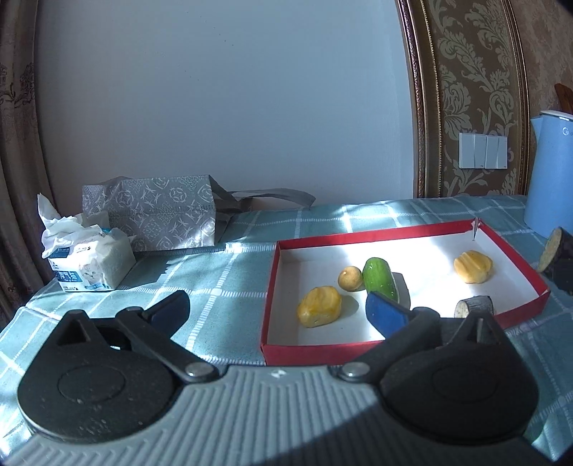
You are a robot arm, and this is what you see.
Q1. how far between the tray at column 426, row 251 and the surface at column 306, row 137
Give it in millimetres.
A1. Close to 433 millimetres.

Q2. how far between the surface at column 310, row 232 and the surface at column 496, row 183
Give it in millimetres.
A2. Close to 567 millimetres.

Q3. how far between the surface at column 278, row 281 and the surface at column 342, row 32
Give it in millimetres.
A3. Close to 608 millimetres.

Q4. how far between the surface at column 431, row 71 and the surface at column 155, row 98
Give it in millimetres.
A4. Close to 720 millimetres.

